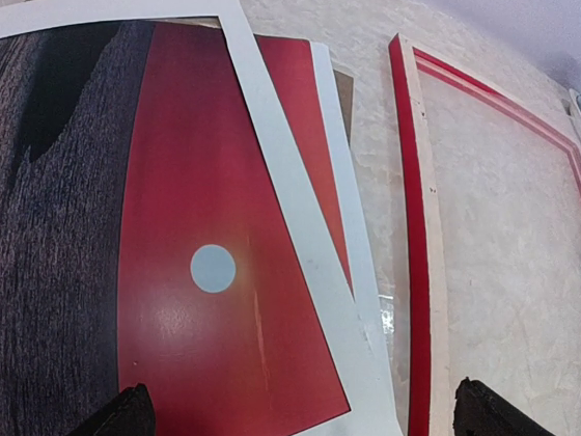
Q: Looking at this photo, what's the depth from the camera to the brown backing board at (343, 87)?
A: 11.3 in
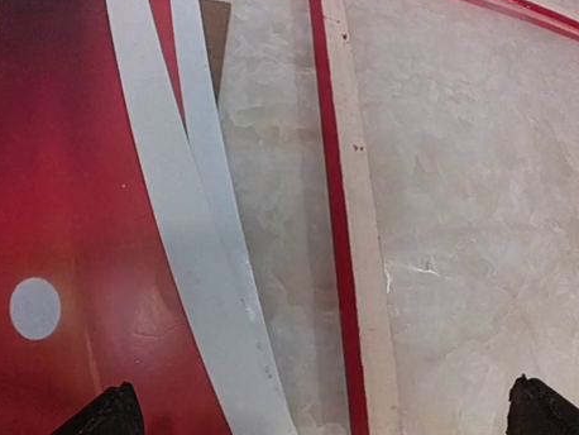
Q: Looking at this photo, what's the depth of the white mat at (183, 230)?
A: 7.6 in
